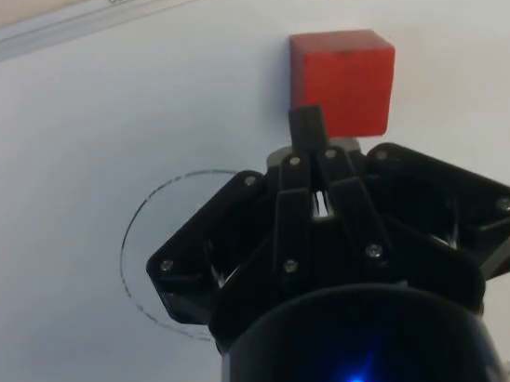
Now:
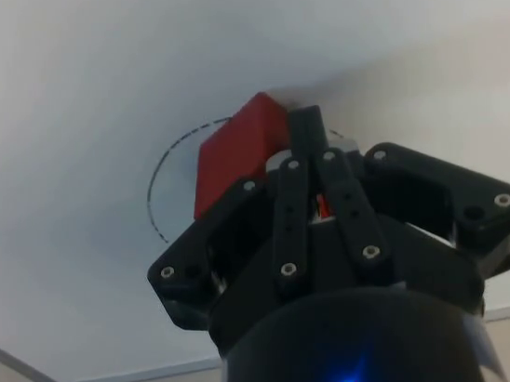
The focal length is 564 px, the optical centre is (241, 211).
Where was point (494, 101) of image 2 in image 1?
hidden
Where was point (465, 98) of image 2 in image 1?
hidden
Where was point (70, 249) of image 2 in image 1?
[42, 300]
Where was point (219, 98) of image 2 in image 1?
[191, 155]
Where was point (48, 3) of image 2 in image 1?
[81, 72]
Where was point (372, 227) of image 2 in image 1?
moved
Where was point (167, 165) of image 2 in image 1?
[144, 214]
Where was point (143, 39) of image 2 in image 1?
[143, 105]
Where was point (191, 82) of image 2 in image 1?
[172, 141]
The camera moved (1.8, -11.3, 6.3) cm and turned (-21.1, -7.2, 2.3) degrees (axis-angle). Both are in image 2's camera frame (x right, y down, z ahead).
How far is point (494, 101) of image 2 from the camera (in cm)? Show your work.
Match in image 1: hidden, so can't triangulate
Depth ≈ 27.0 cm
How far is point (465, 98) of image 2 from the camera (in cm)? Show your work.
Match in image 1: hidden, so can't triangulate
Depth ≈ 27.0 cm
